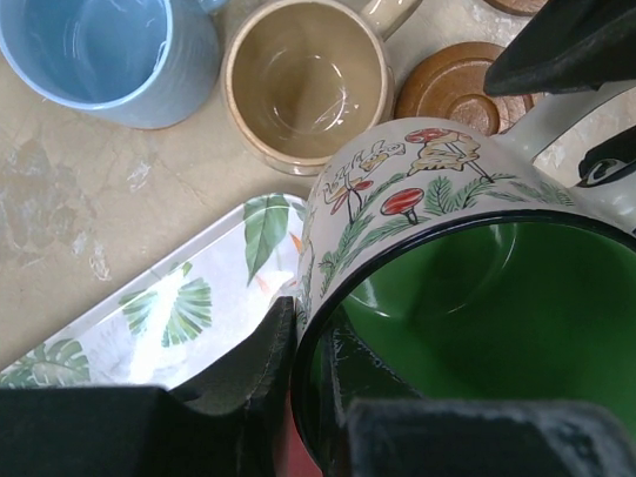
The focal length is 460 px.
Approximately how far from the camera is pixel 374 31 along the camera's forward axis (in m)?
0.23

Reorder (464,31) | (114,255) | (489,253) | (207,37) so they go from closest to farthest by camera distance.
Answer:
(489,253), (207,37), (464,31), (114,255)

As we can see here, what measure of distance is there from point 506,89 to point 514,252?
8.0 centimetres

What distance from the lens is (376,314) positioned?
20.5 centimetres

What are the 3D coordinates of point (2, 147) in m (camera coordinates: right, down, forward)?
(-0.231, -0.067, 0.339)

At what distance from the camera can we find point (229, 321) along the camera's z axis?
35.9 centimetres

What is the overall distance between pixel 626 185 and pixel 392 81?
0.536 feet

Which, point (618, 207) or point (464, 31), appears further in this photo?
point (464, 31)

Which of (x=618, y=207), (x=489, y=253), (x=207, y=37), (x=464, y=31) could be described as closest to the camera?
(x=618, y=207)

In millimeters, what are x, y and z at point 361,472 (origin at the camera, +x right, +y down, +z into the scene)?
(3, 16, 30)

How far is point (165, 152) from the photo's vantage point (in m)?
0.34

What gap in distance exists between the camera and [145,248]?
35.4cm

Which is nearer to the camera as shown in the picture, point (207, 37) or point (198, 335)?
point (207, 37)

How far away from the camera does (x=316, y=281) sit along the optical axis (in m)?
0.12

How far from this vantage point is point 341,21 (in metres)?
0.24

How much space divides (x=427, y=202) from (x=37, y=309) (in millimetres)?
363

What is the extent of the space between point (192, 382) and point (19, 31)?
254 millimetres

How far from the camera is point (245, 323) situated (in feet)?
1.18

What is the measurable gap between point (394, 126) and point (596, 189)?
0.07 metres

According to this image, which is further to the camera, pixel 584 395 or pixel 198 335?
pixel 198 335

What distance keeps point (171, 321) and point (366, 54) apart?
0.799ft

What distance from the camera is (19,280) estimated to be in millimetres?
360

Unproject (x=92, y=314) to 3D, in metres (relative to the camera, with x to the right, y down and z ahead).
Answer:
(-0.171, 0.057, 0.353)
